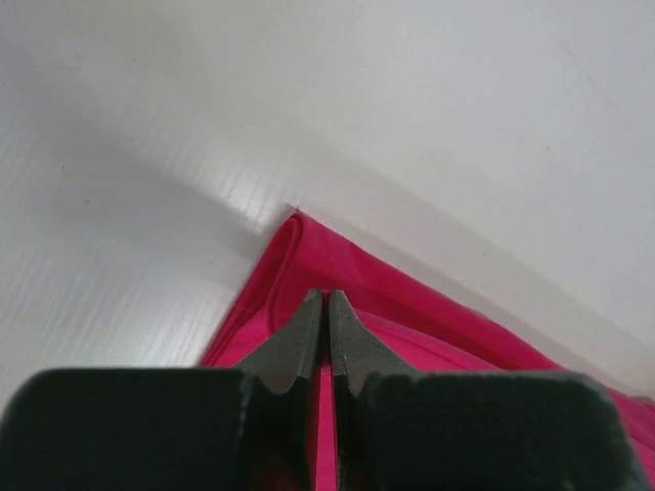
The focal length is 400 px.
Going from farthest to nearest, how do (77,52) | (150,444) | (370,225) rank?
(370,225), (77,52), (150,444)

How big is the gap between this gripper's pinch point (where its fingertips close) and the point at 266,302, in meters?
0.064

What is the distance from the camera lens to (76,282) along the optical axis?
18.0cm

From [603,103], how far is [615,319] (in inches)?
7.07

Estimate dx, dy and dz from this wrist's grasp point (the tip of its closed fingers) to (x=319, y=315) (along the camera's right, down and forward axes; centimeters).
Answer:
(0.1, 0.1, -3.0)

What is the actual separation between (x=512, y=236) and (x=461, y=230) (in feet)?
0.149

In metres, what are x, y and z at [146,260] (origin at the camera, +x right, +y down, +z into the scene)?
(-0.081, 0.002, 0.188)

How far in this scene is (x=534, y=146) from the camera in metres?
0.259

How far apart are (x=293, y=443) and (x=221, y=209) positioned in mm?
152

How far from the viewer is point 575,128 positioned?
269 mm

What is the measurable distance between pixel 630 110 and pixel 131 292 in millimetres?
349

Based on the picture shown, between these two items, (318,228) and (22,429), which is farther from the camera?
(318,228)

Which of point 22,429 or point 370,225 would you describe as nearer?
point 22,429

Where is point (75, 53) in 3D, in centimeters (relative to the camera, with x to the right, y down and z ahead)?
(-9.7, -8.1, 15.9)

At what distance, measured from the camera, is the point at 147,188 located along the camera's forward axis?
18.1 centimetres

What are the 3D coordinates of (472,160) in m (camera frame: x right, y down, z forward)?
(0.092, -0.058, 0.241)

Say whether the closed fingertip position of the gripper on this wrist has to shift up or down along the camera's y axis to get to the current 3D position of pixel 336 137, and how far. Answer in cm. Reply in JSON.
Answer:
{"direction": "up", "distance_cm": 7.8}

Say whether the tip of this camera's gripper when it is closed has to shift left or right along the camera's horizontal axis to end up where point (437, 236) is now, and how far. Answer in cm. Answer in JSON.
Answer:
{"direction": "right", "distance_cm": 7.3}

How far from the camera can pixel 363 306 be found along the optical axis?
22.9cm

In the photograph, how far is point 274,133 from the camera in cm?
19.5

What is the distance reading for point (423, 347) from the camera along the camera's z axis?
0.781 ft

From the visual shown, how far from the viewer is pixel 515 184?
0.851ft

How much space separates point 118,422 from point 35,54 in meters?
0.179

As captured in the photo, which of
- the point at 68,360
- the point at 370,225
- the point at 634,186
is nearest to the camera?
the point at 68,360

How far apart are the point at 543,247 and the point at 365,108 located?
170 millimetres

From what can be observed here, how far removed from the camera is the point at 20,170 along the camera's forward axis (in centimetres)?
16.2

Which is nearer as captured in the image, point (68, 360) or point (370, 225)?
point (68, 360)
